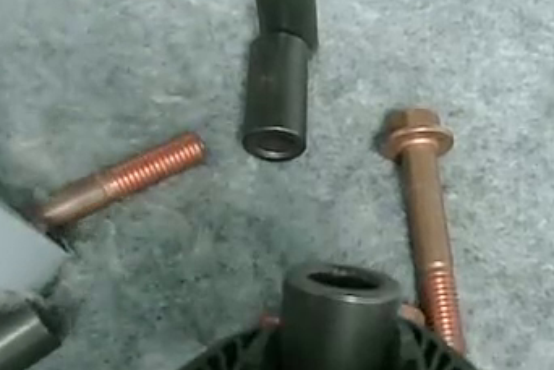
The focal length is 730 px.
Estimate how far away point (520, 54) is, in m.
0.23
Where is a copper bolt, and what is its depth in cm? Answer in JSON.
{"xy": [417, 137], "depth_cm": 20.1}
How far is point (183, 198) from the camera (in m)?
0.20
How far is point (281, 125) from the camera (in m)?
0.20
